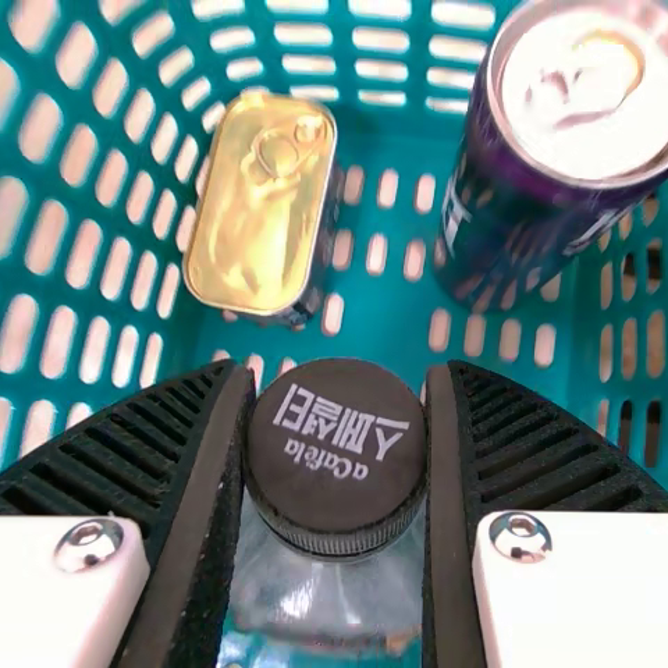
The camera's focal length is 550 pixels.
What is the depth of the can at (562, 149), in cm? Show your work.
Physical size ≈ 5.4 cm
Endpoints: (480, 67), (627, 213)
Apparent size = √((627 − 480)² + (213 − 67)²) = 207 px
Distance = focal length × physical size / apparent size = 550 × 5.4 / 207 = 14.3 cm
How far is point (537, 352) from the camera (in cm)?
27.6
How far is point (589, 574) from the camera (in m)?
0.063
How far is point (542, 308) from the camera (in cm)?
28.0
